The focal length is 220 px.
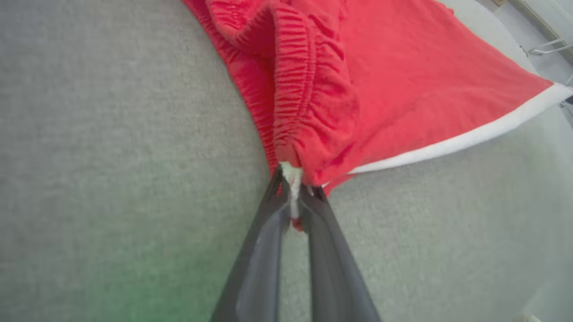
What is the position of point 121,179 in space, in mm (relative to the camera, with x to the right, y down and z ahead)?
(-66, 11, 87)

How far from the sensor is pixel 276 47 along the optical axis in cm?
10.7

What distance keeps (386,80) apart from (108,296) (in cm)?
19.3

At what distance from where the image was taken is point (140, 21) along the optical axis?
111 mm

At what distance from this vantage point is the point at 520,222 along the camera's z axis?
7.71 inches

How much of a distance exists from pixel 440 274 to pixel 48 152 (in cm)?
22.0

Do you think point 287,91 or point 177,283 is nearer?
point 177,283

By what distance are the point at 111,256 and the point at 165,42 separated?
0.336 feet

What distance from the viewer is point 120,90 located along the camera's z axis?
0.317 feet

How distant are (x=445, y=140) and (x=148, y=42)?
0.191 metres

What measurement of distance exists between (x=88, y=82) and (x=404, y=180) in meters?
0.182

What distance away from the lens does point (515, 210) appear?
196 mm

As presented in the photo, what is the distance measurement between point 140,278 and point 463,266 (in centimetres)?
20.0

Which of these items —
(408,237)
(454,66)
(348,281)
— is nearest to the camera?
(348,281)

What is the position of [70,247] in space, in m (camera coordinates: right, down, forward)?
(-0.078, 0.035, 0.075)

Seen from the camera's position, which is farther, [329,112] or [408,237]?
[408,237]

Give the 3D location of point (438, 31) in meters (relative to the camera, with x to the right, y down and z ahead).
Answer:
(0.154, -0.120, 0.211)

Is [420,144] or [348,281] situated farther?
[420,144]

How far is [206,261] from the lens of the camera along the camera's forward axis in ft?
0.296

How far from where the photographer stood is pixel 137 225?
0.278 feet

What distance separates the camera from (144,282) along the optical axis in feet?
0.265

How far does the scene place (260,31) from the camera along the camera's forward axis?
0.109 metres

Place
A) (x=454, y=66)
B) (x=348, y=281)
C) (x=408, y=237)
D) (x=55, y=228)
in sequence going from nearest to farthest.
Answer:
(x=348, y=281)
(x=55, y=228)
(x=408, y=237)
(x=454, y=66)
